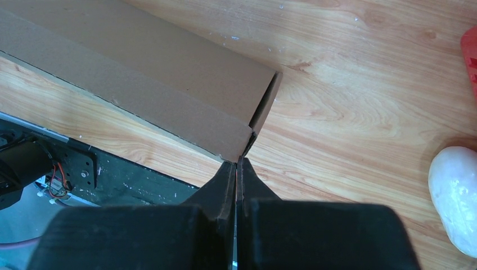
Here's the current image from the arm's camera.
Along the camera's viewing axis, the plain brown paper box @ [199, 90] is 15.9 cm out.
Lining my fingers up with the plain brown paper box takes a sideways move of 1.8 cm to the left.
